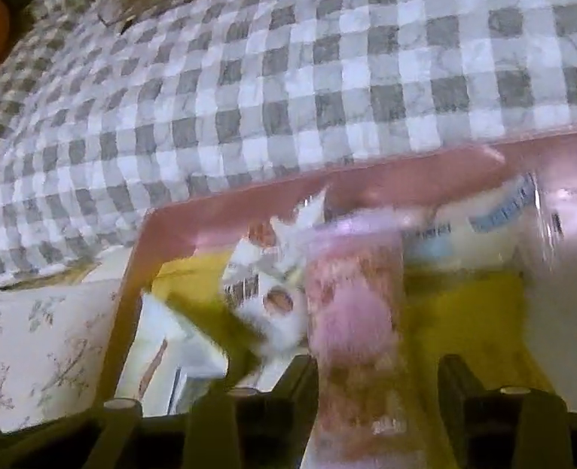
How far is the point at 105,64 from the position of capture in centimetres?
39.8

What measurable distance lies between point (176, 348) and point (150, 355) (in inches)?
0.76

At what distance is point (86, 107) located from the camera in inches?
14.56

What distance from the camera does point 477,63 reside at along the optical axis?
24.0cm

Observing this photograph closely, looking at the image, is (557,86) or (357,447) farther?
(557,86)

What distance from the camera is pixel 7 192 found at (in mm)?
398

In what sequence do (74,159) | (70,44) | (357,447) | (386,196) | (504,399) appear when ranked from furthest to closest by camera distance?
(70,44) → (74,159) → (386,196) → (357,447) → (504,399)

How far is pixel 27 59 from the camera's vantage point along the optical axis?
0.56m

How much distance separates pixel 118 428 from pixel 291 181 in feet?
0.68

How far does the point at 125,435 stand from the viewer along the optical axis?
80mm

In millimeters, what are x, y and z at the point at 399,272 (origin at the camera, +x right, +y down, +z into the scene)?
(39, 14, 196)

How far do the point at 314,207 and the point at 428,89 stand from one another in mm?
80

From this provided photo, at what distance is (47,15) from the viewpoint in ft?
2.01

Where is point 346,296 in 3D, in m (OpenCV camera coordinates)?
(0.020, 0.022, 0.195)

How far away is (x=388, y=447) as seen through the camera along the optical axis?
0.17 m

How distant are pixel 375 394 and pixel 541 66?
162 millimetres

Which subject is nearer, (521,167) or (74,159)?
(521,167)

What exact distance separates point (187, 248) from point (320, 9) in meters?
0.16

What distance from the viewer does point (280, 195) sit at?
0.937 ft

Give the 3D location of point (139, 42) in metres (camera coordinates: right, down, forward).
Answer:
(-0.113, -0.140, 0.390)

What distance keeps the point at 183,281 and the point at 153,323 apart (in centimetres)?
3.7

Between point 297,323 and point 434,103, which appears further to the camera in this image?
point 434,103

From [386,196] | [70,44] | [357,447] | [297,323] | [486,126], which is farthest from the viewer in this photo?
[70,44]
